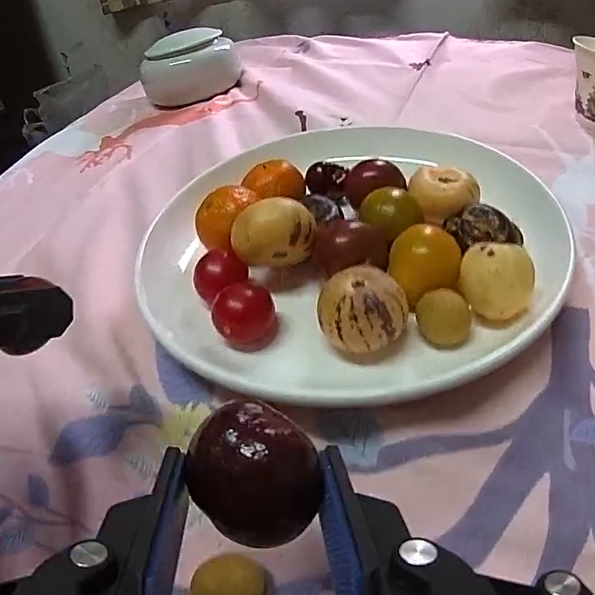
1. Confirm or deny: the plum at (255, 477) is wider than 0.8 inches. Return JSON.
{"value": true}
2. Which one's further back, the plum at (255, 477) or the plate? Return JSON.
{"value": "plate"}
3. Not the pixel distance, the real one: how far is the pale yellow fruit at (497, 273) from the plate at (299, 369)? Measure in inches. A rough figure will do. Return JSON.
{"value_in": 4}
